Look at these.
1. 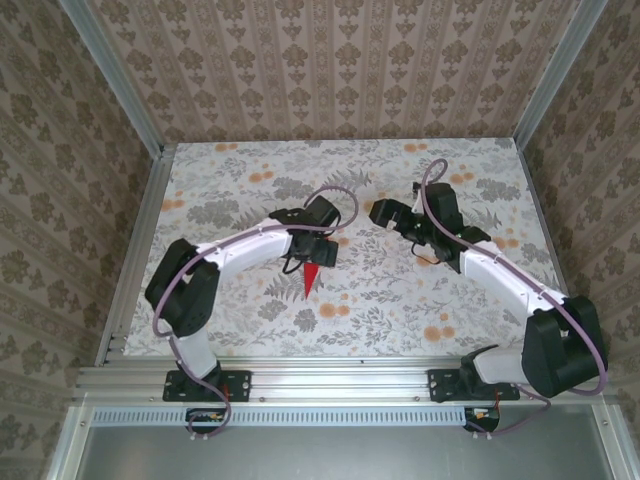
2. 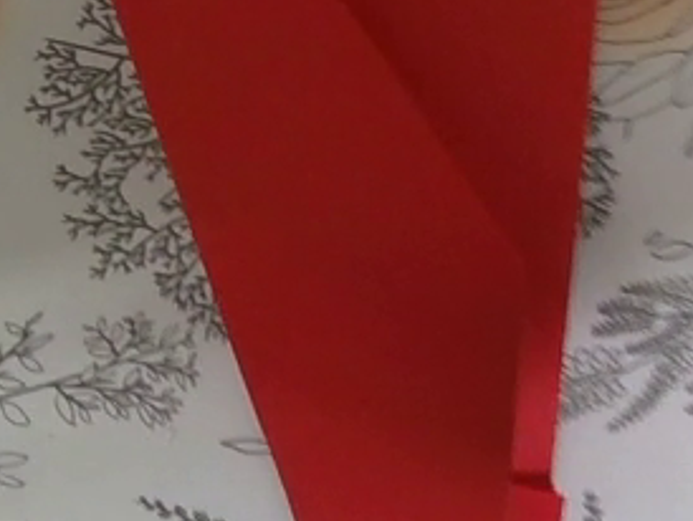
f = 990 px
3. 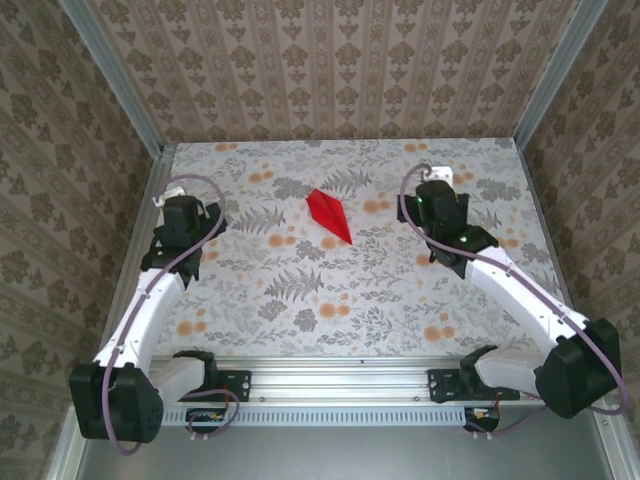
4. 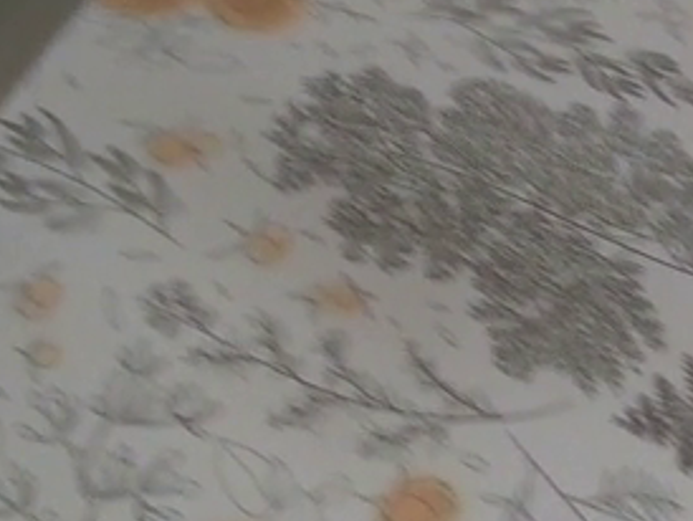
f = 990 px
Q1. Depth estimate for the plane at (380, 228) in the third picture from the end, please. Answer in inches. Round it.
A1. It's about 5 in away.

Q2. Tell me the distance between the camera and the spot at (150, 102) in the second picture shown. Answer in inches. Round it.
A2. Maybe 6 in.

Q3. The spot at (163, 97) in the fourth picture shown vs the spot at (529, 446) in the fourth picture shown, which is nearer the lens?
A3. The spot at (529, 446) in the fourth picture shown is closest.

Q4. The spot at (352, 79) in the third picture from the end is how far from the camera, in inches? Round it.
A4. Roughly 5 in from the viewpoint.

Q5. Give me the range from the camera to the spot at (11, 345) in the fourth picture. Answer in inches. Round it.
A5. The depth is 12 in.

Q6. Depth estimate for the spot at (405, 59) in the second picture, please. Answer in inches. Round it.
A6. 5 in.

